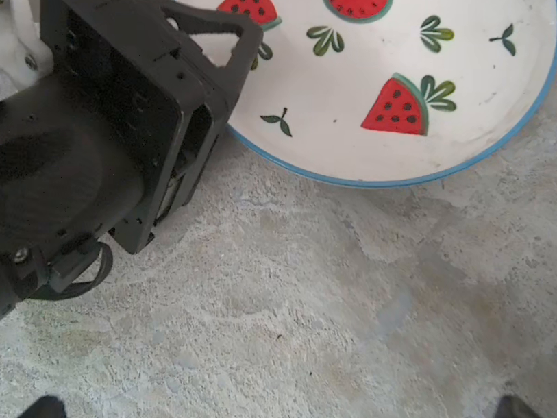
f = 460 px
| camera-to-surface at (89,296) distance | 22.9 centimeters |
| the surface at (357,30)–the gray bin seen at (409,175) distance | not in frame |
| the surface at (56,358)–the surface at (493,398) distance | 20.3 centimeters |
